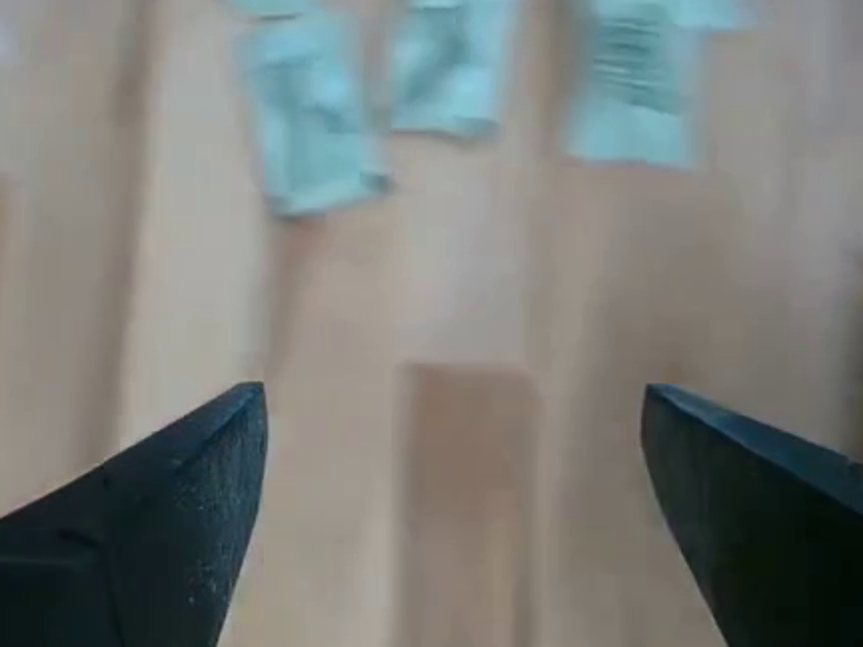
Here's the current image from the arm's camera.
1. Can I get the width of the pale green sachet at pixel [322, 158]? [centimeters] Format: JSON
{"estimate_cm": 3.4}
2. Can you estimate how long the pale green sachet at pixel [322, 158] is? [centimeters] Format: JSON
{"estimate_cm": 6.3}
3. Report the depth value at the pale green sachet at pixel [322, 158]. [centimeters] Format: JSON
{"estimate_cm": 20.5}
